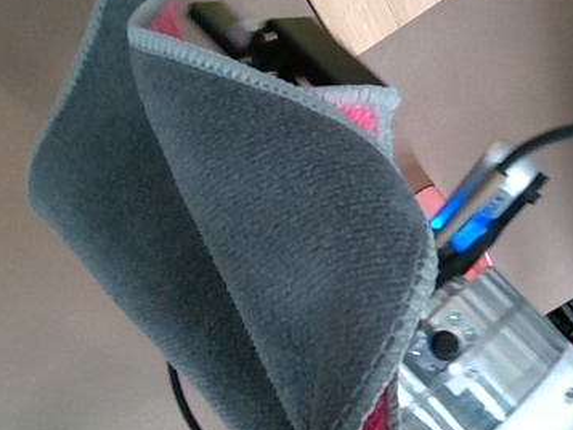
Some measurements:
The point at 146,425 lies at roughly 94.7 centimeters from the camera.
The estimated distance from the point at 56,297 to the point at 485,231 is 52.1 centimeters.
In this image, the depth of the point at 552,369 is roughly 22.4 centimeters.
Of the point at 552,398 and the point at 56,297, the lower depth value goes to the point at 552,398.
